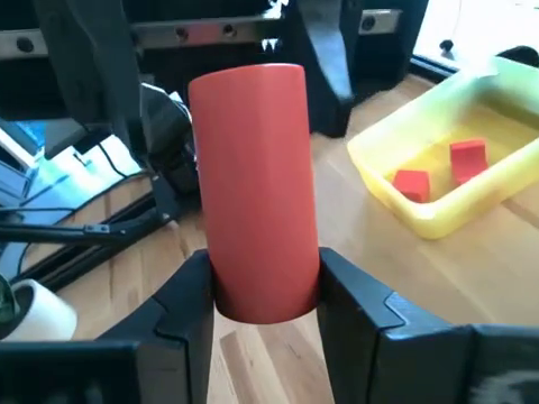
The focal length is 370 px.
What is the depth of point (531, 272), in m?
0.30
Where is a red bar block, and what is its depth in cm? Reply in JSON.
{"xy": [469, 163], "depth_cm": 37.2}
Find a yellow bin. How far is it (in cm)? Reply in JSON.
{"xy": [504, 102], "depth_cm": 40.4}
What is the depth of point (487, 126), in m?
0.42
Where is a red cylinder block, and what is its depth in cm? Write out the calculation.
Position in the image: (247, 100)
Endpoints: (244, 66), (268, 322)
Size in the image = √((268 - 244)² + (322 - 66)²) = 257 px
Physical size ≈ 6.2 cm
Distance = focal length · physical size / size in the image = 370 · 6.2 / 257 = 8.9 cm
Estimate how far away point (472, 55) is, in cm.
51.0
